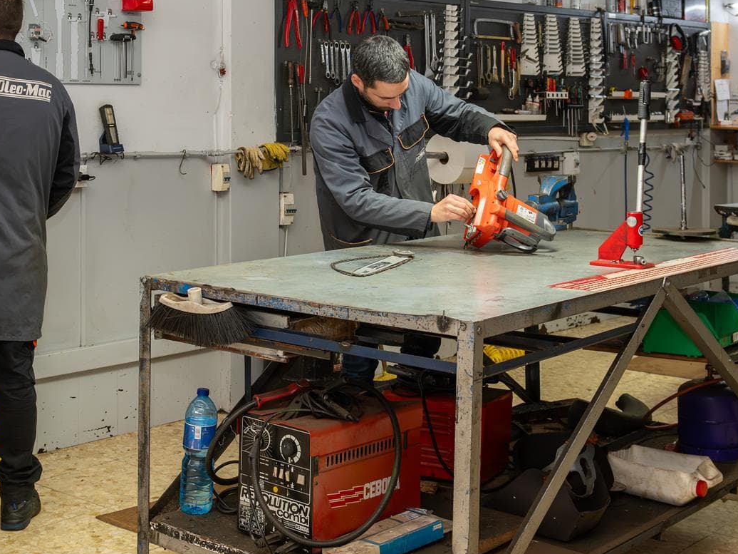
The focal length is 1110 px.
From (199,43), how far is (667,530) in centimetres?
254

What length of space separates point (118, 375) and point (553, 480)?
2.37 m

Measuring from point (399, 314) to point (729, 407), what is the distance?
5.03ft

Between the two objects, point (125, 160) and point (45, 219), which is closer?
point (45, 219)

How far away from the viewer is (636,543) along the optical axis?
283 cm

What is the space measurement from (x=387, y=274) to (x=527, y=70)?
3640mm

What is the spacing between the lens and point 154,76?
14.2ft

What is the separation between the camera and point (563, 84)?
644cm

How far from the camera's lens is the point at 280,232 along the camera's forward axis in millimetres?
4895

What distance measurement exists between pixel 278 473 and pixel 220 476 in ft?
2.69

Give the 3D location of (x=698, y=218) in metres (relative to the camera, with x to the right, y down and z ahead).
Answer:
(2.27, -0.41, 7.87)

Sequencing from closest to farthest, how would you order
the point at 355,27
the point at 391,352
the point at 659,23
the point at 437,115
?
the point at 391,352 → the point at 437,115 → the point at 355,27 → the point at 659,23

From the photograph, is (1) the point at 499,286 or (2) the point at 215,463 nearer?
(1) the point at 499,286

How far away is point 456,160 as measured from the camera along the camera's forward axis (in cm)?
487

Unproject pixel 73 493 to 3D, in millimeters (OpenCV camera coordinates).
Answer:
(-990, 721, 3697)

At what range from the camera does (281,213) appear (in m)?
4.86

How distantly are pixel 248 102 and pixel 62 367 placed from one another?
1363 millimetres

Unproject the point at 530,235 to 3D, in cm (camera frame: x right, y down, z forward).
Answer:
(46, -12, 320)

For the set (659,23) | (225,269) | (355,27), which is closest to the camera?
(225,269)

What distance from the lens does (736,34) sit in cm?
785

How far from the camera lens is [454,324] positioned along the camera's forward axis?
2123 millimetres

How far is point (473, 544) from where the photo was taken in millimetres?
2177

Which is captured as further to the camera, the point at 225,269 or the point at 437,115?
the point at 437,115
